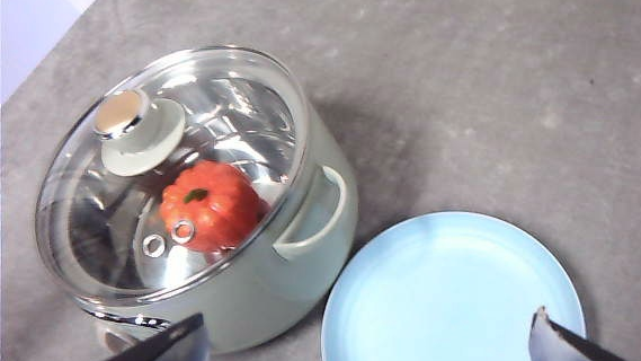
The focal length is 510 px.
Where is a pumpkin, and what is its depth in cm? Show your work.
Position in the image: (208, 204)
Edges: (176, 240), (245, 176)
Span in pixels = √((245 - 176)² + (240 - 176)²) = 94 px
Actual span ≈ 7.7 cm
Depth = focal length · actual span / span in pixels = 510 · 7.7 / 94 = 41.8 cm
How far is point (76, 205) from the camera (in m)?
0.423
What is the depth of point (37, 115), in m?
0.732
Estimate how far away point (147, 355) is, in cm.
10.1
